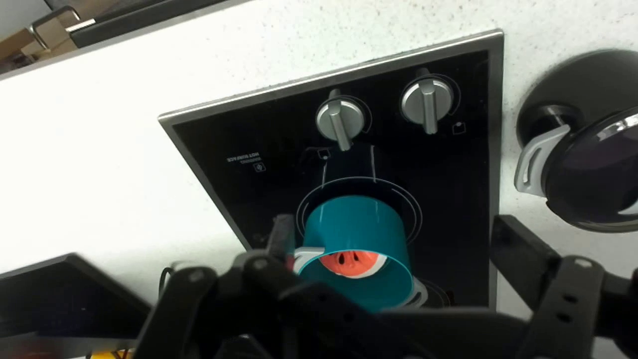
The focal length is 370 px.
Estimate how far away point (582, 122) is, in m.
0.245
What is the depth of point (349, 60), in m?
0.299
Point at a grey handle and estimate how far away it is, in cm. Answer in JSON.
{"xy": [537, 151], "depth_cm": 26.0}
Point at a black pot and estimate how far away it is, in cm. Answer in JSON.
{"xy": [576, 130], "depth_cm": 24.2}
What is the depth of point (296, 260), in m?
0.340
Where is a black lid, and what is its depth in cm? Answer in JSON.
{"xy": [590, 186], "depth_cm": 25.7}
